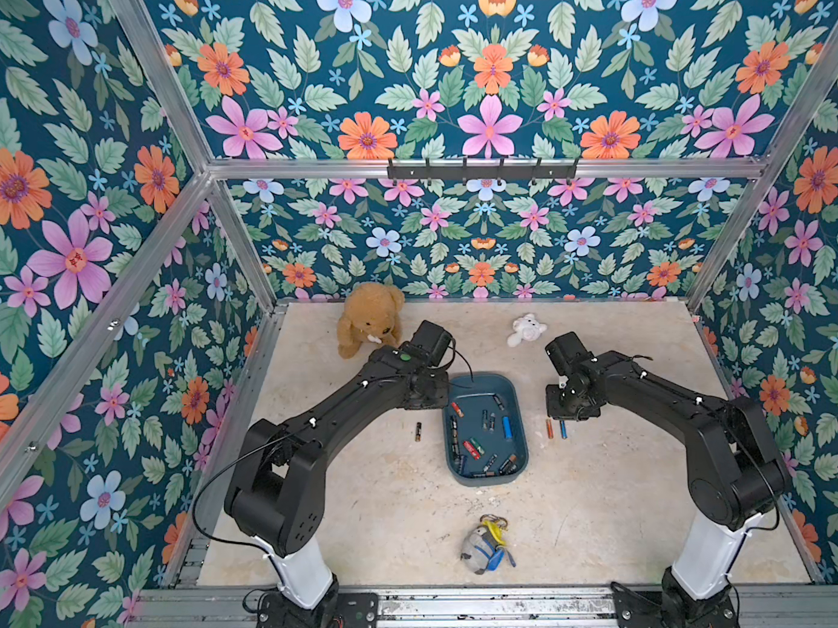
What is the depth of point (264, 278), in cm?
119.9
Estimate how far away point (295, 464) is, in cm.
46.1
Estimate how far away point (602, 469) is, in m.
0.927
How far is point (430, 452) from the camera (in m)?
0.947
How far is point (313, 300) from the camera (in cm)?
126.6
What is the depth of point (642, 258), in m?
1.160
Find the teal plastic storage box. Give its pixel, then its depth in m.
(485, 421), 0.982 m
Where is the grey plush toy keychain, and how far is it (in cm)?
(483, 550), 77.8 cm
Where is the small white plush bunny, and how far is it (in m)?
(526, 327), 1.120 m
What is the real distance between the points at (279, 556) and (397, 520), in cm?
40.1
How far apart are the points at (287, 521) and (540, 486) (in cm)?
57.1
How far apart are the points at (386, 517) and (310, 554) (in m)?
0.302
